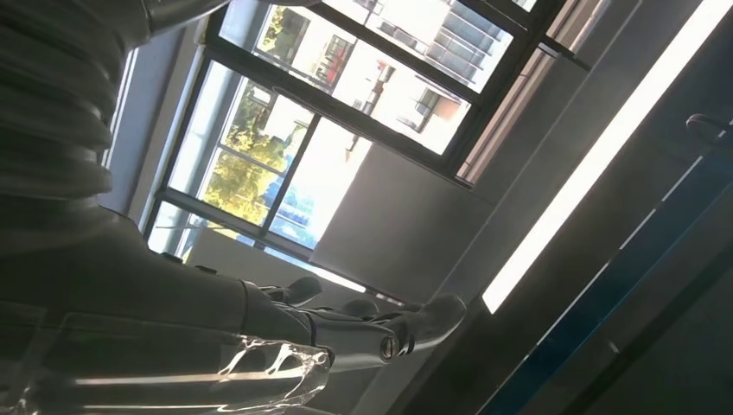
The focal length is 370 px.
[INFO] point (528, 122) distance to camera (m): 1.70
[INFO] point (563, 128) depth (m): 1.59
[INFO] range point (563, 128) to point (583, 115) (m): 0.09
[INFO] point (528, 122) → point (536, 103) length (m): 0.09
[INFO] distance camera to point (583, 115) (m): 1.55
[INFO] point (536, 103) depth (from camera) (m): 1.68
